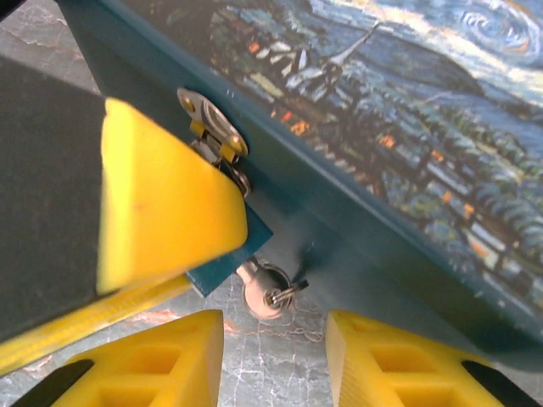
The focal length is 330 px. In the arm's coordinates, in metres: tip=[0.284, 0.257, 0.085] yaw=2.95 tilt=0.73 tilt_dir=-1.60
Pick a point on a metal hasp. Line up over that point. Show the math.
Metal hasp: pixel (208, 123)
Where the gripper would land: (296, 311)
Gap right in the picture: about -0.013 m
Gap up in the picture: about 0.049 m
Picture right, in the arm's axes = (cos(yaw), sin(yaw)) = (cos(2.95), sin(2.95)) = (-0.982, 0.190)
Picture up, in the arm's axes = (-sin(yaw), cos(yaw)) = (-0.190, -0.982)
Move = gap right * picture right + gap up * picture up = -0.013 * (-0.982, 0.190) + 0.049 * (-0.190, -0.982) = (0.003, -0.051) m
Target = tip + move = (0.284, 0.257) + (0.003, -0.051) = (0.287, 0.206) m
Distance to move = sqrt(0.003^2 + (-0.051)^2) = 0.051 m
Lined up to begin with (within 0.02 m)? 0.051 >= 0.02, so no
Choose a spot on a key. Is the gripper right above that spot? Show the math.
Key: pixel (265, 292)
Where the gripper would land: (296, 311)
Gap right in the picture: about -0.003 m
Gap up in the picture: about 0.009 m
Picture right, in the arm's axes = (cos(yaw), sin(yaw)) = (cos(2.95), sin(2.95)) = (-0.982, 0.190)
Picture up, in the arm's axes = (-sin(yaw), cos(yaw)) = (-0.190, -0.982)
Move = gap right * picture right + gap up * picture up = -0.003 * (-0.982, 0.190) + 0.009 * (-0.190, -0.982) = (0.001, -0.009) m
Target = tip + move = (0.284, 0.257) + (0.001, -0.009) = (0.285, 0.248) m
Distance to move = sqrt(0.001^2 + (-0.009)^2) = 0.009 m
Lined up (within 0.02 m)? 0.009 < 0.02, so yes
